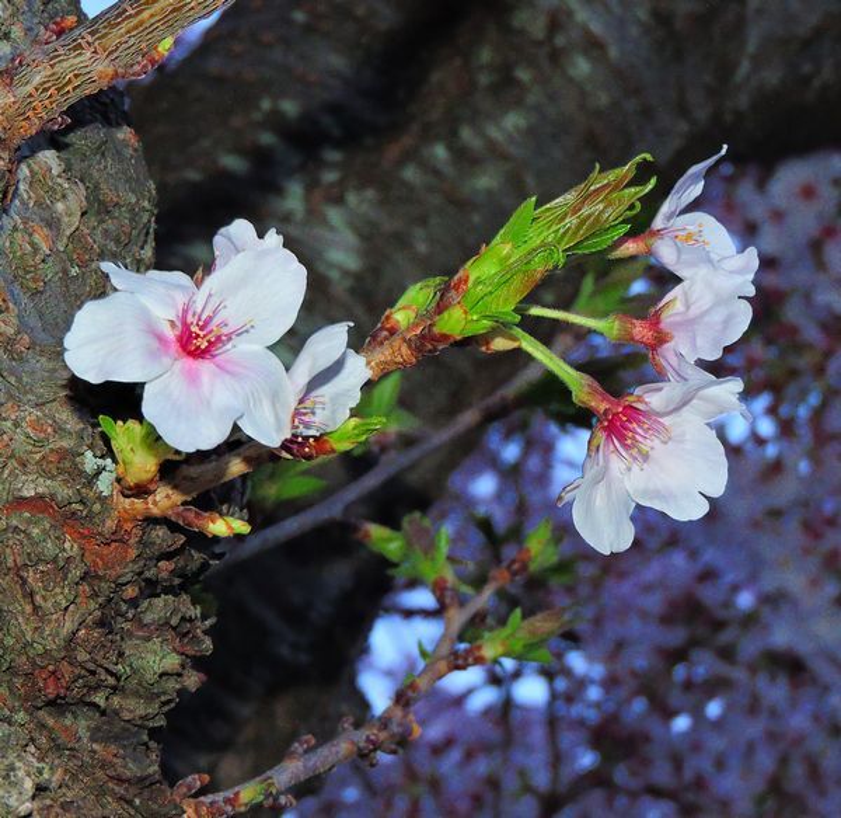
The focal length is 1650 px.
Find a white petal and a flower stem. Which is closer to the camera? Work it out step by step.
White petal: at (118, 341), depth ~ 23.5 cm
Flower stem: at (569, 319), depth ~ 26.2 cm
Comparison: 23.5 < 26.2
Answer: white petal
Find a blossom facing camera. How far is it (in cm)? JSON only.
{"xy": [199, 341], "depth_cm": 24.0}
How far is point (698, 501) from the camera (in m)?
0.268
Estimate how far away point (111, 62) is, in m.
0.247
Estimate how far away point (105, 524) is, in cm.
26.4
